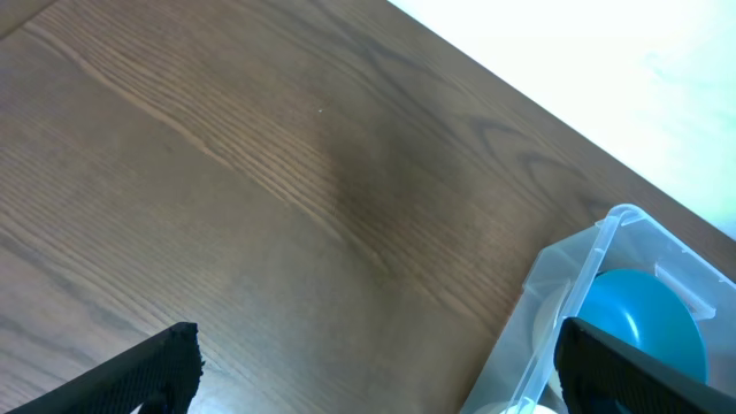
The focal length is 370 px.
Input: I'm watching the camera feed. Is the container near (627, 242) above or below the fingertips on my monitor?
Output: The container near (627, 242) appears above the fingertips in the image.
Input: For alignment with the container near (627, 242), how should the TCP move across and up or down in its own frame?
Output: It's 11.1 inches right and 5.5 inches down.
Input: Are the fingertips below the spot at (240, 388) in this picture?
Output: No.
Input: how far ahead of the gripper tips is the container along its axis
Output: About 11.0 inches along the axis.
